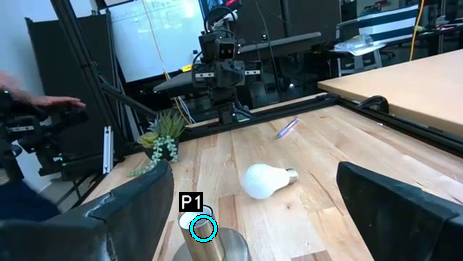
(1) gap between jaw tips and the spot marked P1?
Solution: The gap is 154 mm.
